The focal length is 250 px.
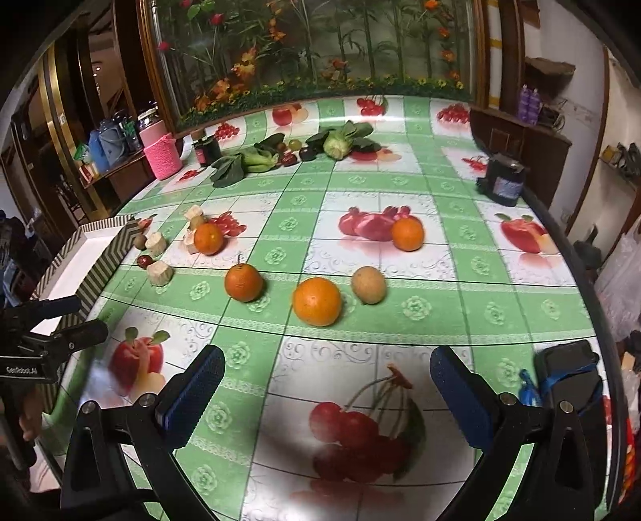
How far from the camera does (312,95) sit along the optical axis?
3.362ft

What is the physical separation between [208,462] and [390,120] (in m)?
0.617

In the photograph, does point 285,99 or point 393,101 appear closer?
point 393,101

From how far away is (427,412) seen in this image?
0.124 meters

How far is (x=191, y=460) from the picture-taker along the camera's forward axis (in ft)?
0.367

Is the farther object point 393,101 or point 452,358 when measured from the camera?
point 393,101

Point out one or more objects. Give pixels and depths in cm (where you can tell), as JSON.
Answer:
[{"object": "blue strap", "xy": [553, 382]}, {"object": "tan fruit", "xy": [369, 284], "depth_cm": 17.2}]

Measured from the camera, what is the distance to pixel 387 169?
0.337 m

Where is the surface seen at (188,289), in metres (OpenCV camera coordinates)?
(-0.137, 0.013, 0.218)

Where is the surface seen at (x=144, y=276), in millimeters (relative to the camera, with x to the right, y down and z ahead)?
(-222, 0, 241)

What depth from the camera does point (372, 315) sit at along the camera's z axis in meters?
0.178

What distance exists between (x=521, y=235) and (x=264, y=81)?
54.66 inches

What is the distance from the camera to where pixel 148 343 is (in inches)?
6.92

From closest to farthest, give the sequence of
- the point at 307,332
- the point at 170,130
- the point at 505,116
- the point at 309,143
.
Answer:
the point at 307,332, the point at 309,143, the point at 505,116, the point at 170,130

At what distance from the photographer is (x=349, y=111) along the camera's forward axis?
0.465 meters

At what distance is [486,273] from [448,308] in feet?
0.196

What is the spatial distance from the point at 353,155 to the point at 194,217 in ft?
0.903

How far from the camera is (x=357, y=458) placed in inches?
4.41
